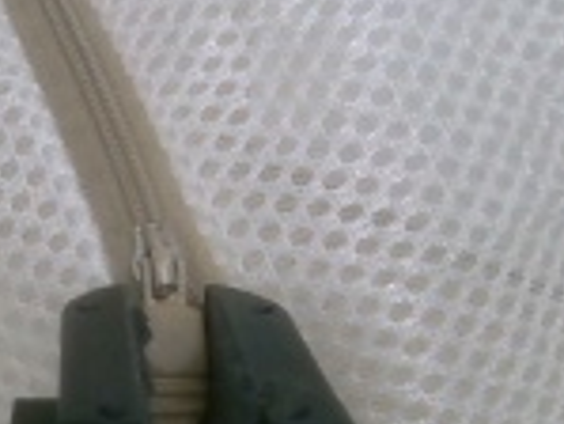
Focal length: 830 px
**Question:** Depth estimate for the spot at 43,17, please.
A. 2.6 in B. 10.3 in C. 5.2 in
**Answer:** C

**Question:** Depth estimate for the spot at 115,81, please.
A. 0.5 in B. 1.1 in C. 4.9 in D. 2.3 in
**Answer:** C

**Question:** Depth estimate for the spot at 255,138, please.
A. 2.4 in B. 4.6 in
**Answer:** B

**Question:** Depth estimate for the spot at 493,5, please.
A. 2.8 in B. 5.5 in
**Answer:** B

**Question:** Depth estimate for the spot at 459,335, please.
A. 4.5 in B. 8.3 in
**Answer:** A

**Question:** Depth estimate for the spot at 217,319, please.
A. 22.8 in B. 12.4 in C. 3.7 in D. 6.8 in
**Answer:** C

